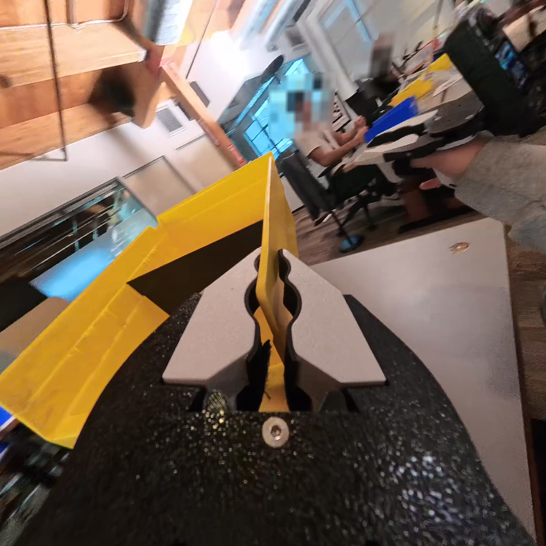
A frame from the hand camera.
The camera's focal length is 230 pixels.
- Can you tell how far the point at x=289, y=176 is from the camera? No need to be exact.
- roughly 7 feet
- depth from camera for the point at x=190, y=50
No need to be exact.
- roughly 13 feet
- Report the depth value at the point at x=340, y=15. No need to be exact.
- roughly 16 feet
